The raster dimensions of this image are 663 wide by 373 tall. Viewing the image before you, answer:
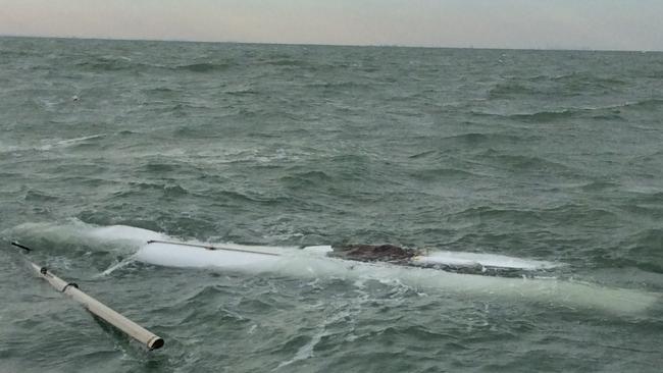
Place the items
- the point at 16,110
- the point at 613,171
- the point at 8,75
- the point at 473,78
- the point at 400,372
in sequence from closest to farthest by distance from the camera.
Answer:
the point at 400,372, the point at 613,171, the point at 16,110, the point at 8,75, the point at 473,78

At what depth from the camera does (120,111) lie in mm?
35906

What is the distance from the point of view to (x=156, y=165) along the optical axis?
2267 cm

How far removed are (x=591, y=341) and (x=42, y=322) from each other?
855cm

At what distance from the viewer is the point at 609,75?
67375 mm

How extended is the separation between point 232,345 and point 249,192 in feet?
32.3

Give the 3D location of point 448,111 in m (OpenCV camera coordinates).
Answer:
(6.46, -4.15, 37.97)

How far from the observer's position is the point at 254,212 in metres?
17.8

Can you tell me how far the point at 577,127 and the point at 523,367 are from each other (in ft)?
80.3

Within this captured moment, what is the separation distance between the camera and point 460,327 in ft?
35.2

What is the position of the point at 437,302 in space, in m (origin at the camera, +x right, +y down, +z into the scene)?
(1.81, 1.98, 11.77)

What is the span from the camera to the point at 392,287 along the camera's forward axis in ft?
40.4

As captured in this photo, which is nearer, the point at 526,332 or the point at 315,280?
the point at 526,332

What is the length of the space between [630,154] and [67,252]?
2025 centimetres

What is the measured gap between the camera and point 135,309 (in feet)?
38.0

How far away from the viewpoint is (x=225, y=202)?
61.3ft

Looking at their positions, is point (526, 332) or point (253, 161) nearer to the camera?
point (526, 332)

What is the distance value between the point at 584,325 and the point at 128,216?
36.2ft

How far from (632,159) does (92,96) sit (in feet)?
101

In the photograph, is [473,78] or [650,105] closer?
[650,105]

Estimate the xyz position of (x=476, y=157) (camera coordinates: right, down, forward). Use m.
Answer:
(5.35, -1.07, 25.28)

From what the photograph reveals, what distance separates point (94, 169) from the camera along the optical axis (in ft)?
74.0

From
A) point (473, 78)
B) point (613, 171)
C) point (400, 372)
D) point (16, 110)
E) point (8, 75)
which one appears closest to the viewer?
point (400, 372)
